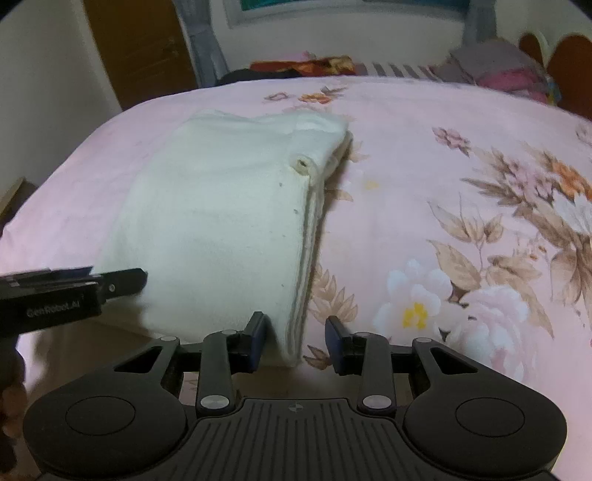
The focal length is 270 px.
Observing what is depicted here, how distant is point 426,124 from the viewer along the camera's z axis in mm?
259

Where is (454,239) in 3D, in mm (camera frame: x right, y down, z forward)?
(105, -10, 158)

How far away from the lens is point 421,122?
26.2cm

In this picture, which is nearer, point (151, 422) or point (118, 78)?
point (151, 422)

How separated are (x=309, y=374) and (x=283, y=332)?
0.028 m

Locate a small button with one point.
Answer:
[302, 164]

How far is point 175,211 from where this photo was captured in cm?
17.0

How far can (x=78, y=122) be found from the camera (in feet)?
4.873

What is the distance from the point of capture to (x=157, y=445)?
3.9 cm

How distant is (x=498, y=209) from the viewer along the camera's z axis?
16.8cm

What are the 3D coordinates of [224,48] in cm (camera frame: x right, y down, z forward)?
(-47.7, -141.3, 144.1)

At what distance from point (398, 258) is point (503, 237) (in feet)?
0.281

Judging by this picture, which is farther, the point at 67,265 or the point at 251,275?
the point at 67,265

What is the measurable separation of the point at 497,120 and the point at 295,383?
1.308 feet

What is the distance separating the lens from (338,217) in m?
0.185

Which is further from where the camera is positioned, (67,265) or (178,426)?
(67,265)

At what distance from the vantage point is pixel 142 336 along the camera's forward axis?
0.157m

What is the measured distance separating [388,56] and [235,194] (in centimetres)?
186.5
